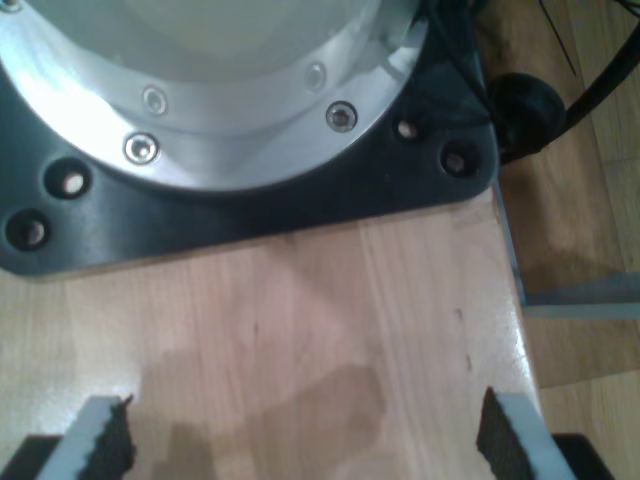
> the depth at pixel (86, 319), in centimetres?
about 17.3 cm
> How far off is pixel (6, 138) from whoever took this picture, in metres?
about 0.171 m
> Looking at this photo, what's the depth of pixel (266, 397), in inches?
about 6.9 in
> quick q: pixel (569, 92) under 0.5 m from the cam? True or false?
false
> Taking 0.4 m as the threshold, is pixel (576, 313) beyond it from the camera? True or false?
true
